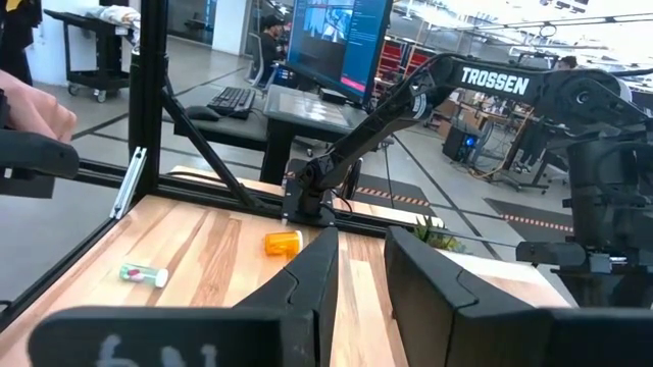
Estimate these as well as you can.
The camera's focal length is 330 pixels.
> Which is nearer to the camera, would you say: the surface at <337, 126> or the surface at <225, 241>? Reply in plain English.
Checking the surface at <337, 126> against the surface at <225, 241>, the one with less depth is the surface at <225, 241>.
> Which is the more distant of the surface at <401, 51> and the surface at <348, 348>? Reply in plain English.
Seen from the camera, of the surface at <401, 51> and the surface at <348, 348> the further one is the surface at <401, 51>.
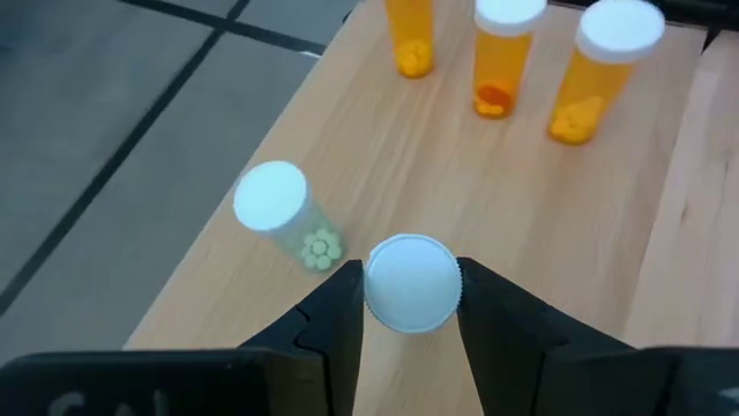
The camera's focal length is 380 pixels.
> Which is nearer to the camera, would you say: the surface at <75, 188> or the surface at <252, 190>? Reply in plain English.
Checking the surface at <75, 188> against the surface at <252, 190>, the one with less depth is the surface at <252, 190>.
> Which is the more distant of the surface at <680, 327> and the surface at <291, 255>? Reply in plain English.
Seen from the camera, of the surface at <680, 327> and the surface at <291, 255> the further one is the surface at <680, 327>.
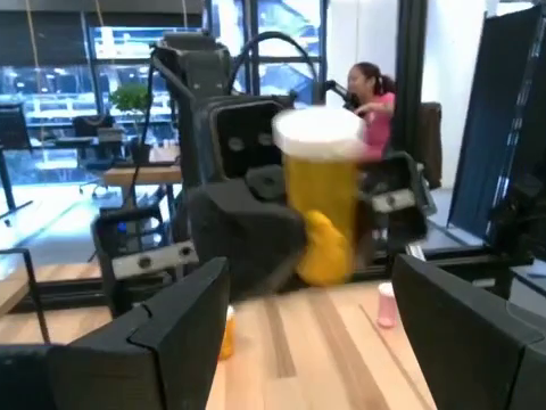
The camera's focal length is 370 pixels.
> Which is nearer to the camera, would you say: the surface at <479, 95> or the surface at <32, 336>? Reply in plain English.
Checking the surface at <479, 95> against the surface at <32, 336>, the one with less depth is the surface at <32, 336>.
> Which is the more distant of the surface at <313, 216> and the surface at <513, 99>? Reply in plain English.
Seen from the camera, of the surface at <313, 216> and the surface at <513, 99> the further one is the surface at <513, 99>.
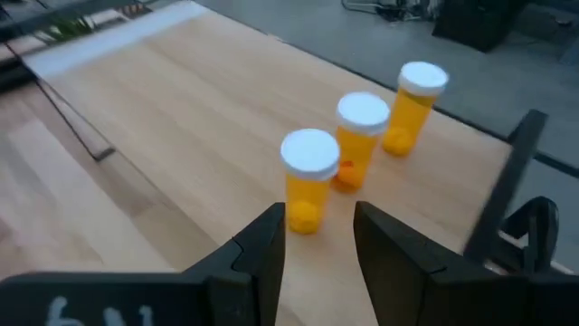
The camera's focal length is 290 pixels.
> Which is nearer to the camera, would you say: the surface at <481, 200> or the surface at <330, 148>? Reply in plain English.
Checking the surface at <481, 200> against the surface at <330, 148>, the one with less depth is the surface at <330, 148>.
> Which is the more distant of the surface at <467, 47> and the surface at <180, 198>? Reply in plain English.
Seen from the camera, of the surface at <467, 47> and the surface at <180, 198> the further one is the surface at <467, 47>.
